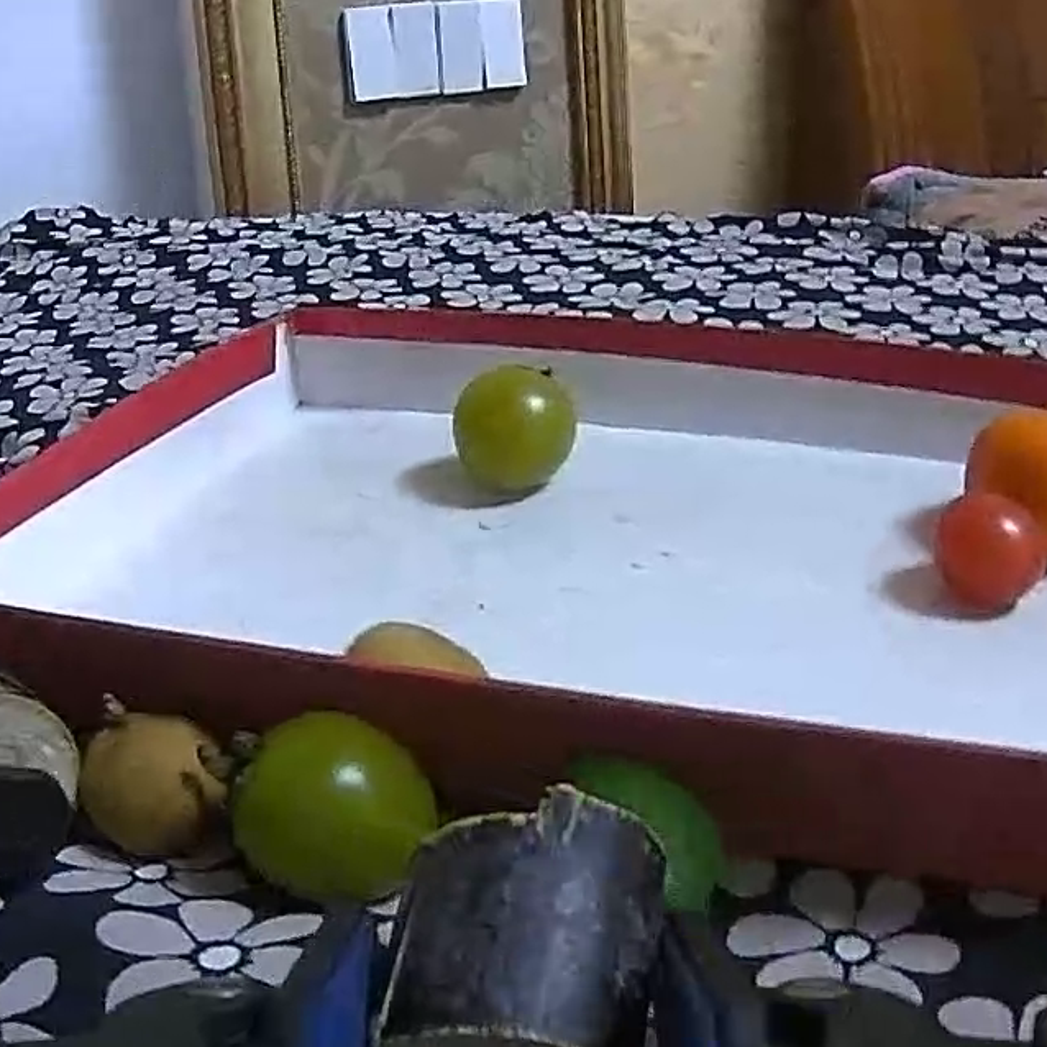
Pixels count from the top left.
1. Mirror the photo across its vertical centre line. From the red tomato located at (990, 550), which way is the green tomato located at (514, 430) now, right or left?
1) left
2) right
2)
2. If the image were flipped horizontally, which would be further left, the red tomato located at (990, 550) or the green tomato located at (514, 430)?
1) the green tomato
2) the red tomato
2)
